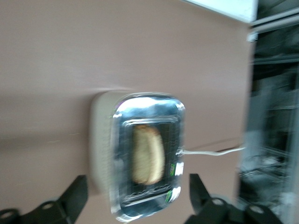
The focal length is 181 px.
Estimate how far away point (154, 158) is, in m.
0.306
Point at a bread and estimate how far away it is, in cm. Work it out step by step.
Location: (148, 154)
Endpoints: (148, 185), (149, 126)
Apparent size = sqrt((149 - 148)^2 + (185 - 126)^2) = 59 px
True size: about 10.5 cm
Distance from the camera = focal length * true size / apparent size = 181 * 10.5 / 59 = 32.2 cm
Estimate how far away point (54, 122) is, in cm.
41.6
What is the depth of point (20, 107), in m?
0.379
